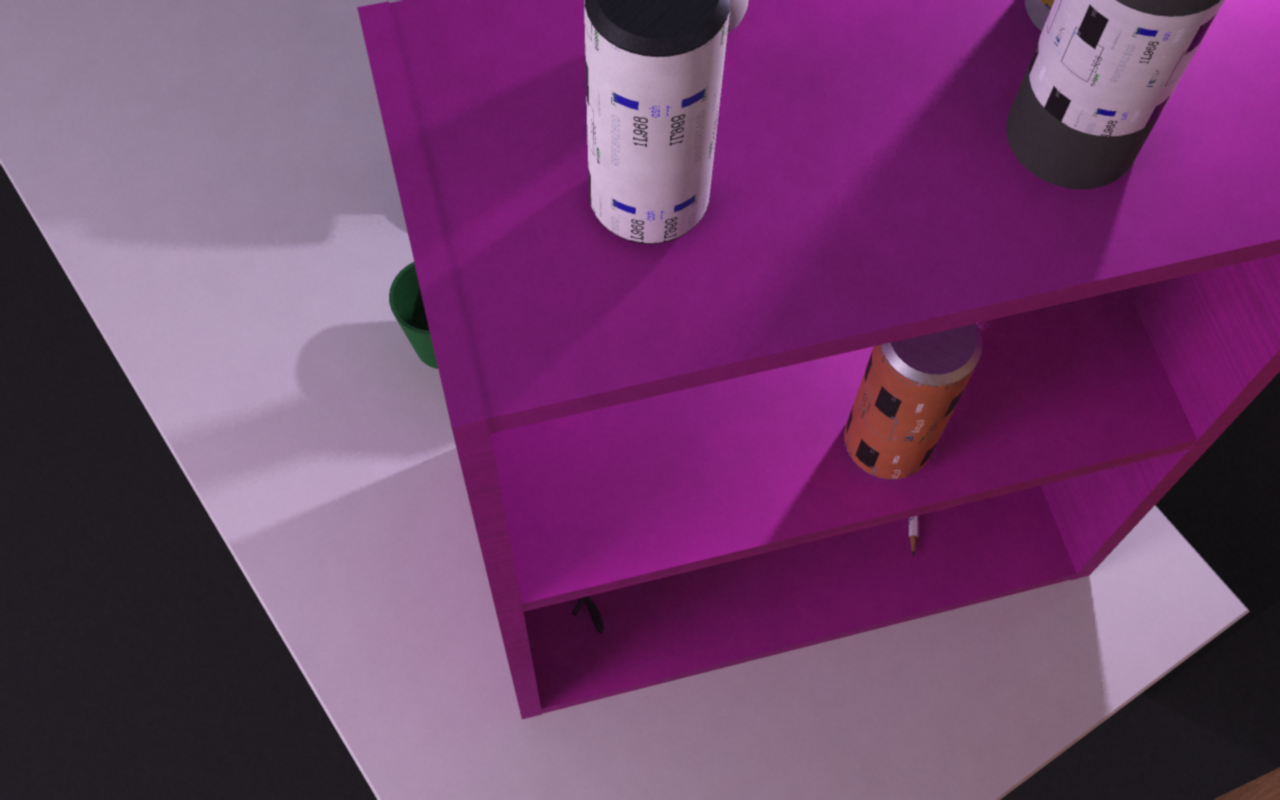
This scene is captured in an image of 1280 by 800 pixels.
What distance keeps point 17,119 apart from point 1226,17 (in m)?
1.019

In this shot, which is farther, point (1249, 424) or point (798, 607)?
point (1249, 424)

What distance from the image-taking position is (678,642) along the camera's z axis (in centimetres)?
106.3

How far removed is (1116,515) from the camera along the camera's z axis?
3.282 ft

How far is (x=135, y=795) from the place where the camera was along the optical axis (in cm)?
189.4

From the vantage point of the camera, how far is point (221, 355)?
1.175 meters

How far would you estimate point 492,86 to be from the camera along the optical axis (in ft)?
2.174

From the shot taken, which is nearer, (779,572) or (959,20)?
(959,20)

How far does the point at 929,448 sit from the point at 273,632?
1.384 metres

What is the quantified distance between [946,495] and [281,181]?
0.681 meters

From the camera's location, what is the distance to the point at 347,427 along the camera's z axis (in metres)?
1.150

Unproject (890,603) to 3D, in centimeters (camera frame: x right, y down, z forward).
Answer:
(18.8, 15.3, 107.9)

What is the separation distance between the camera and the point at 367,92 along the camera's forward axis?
1.292 metres

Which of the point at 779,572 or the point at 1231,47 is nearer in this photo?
the point at 1231,47

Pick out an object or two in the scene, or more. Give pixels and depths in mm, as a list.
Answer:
- can [909,400]: 754 mm

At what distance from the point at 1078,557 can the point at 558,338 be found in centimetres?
61.5

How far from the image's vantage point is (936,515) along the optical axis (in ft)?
3.641

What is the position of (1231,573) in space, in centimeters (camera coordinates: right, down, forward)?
(67.3, 19.8, 163.8)
